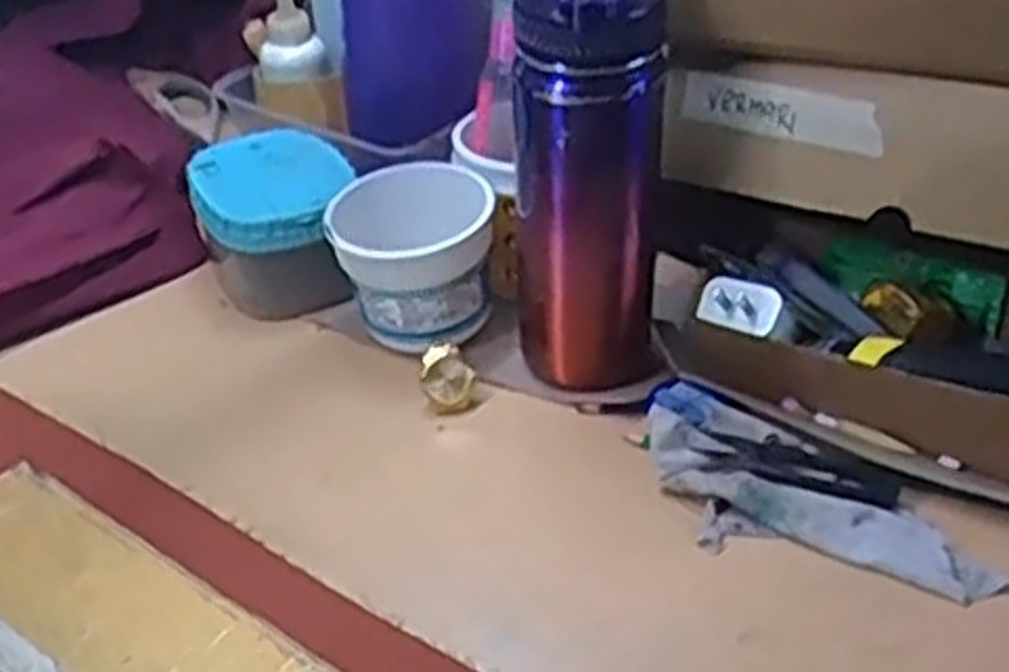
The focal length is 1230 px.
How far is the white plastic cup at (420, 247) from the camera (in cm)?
69.6
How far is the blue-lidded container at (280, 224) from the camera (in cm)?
75.3
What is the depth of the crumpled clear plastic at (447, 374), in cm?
66.4
